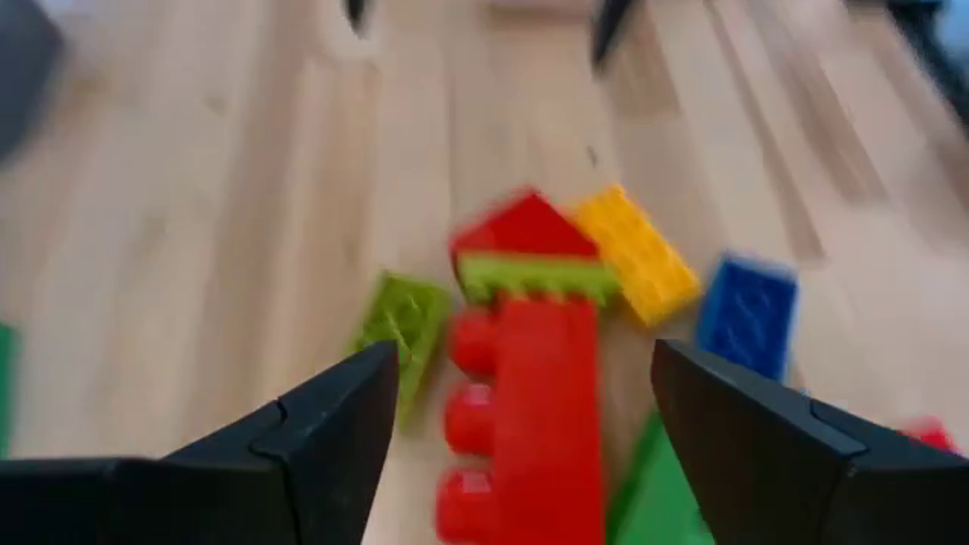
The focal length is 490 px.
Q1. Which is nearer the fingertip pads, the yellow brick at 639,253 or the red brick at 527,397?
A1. The red brick

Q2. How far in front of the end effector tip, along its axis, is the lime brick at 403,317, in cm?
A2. 10 cm

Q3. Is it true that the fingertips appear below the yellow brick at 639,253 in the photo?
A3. Yes

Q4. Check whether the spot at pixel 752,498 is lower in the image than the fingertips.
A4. Yes

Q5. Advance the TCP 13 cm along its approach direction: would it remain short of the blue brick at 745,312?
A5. No

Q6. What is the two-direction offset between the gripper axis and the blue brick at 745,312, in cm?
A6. Right 10 cm, then down 3 cm

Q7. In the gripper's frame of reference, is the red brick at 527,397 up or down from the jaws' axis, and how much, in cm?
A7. Down 5 cm

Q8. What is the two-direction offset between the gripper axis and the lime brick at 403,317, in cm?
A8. Left 5 cm, then down 3 cm

